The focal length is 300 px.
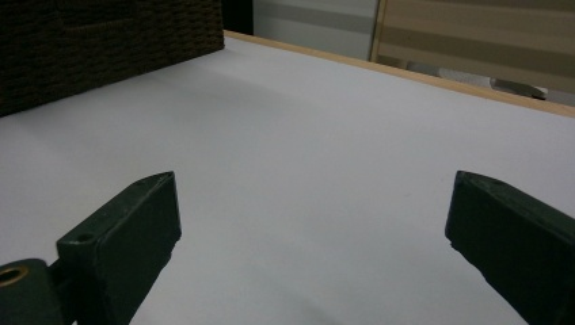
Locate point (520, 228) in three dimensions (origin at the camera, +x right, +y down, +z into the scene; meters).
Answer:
(0.055, 0.015, 0.069)

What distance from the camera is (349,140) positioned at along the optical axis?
27.1 cm

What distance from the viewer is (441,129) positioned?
0.287 metres

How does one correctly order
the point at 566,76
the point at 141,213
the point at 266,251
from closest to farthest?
the point at 141,213
the point at 266,251
the point at 566,76

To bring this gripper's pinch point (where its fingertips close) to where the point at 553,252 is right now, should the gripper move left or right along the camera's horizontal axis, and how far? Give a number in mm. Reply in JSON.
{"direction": "right", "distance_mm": 48}

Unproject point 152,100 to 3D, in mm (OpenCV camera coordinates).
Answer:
(-154, -72, 338)

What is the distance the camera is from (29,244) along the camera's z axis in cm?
17.7

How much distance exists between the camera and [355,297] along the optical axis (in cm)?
15.0

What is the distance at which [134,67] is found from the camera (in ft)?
1.289

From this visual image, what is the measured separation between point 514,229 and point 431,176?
0.168m

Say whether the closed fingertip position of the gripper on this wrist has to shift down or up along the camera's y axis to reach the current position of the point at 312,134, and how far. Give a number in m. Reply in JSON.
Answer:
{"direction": "up", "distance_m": 0.035}

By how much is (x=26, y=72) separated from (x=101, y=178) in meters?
0.186

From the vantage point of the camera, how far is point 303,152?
0.835 feet

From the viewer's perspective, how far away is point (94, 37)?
343 mm

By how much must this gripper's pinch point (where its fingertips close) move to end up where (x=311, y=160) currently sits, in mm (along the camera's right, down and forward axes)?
(12, -10, 133)

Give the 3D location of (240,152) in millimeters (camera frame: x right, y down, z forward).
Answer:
(-39, -9, 254)

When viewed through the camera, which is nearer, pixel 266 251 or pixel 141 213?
pixel 141 213

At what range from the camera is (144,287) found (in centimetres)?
7.3

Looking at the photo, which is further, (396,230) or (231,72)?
(231,72)

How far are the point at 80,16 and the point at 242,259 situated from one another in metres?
0.599

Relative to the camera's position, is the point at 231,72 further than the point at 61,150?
Yes

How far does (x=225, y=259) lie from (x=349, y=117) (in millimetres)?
199

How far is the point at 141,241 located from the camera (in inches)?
2.83

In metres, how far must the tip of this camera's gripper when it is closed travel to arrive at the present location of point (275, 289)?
0.073

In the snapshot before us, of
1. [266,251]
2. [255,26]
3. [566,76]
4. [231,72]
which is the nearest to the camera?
[266,251]

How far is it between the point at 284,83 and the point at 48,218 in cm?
28.1

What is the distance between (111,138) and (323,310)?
0.793 ft
